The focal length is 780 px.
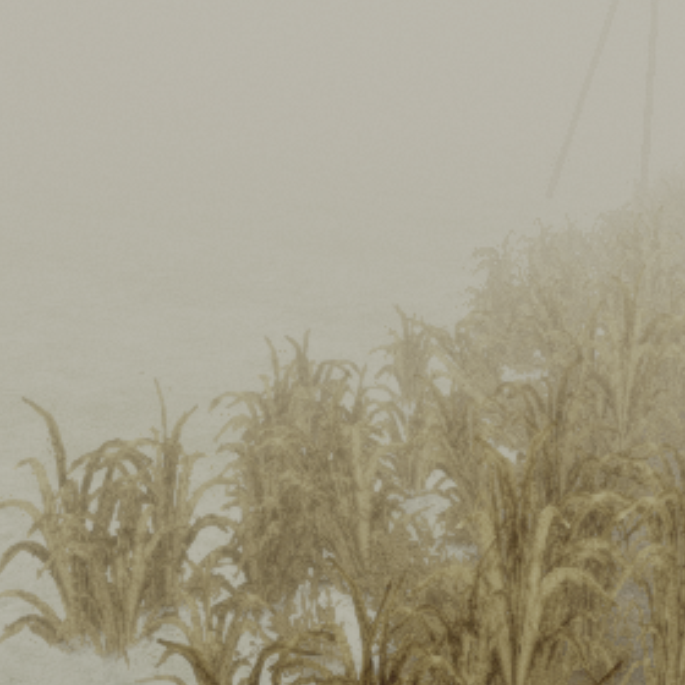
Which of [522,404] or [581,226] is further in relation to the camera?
[581,226]

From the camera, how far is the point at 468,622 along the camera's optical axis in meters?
3.49

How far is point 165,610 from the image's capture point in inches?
241

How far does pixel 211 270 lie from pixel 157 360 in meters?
6.98

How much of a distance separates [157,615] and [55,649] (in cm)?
67

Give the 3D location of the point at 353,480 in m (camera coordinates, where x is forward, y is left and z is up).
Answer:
(5.85, -0.12, -1.03)

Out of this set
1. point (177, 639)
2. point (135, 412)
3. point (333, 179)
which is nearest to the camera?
point (177, 639)

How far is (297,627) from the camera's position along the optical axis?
5560 mm

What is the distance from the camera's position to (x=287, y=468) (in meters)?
5.97

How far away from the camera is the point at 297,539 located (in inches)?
240

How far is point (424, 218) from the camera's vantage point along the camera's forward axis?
1092 inches

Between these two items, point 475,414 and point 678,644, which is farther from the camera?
point 475,414

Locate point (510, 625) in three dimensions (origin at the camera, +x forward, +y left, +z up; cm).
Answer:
(363, -81, -136)

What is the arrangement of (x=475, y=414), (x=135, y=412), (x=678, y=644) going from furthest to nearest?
1. (x=135, y=412)
2. (x=475, y=414)
3. (x=678, y=644)

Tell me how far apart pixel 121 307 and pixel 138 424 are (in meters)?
6.43

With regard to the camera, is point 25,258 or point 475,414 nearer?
point 475,414

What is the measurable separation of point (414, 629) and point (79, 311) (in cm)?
1313

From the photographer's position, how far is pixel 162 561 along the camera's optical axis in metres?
5.71
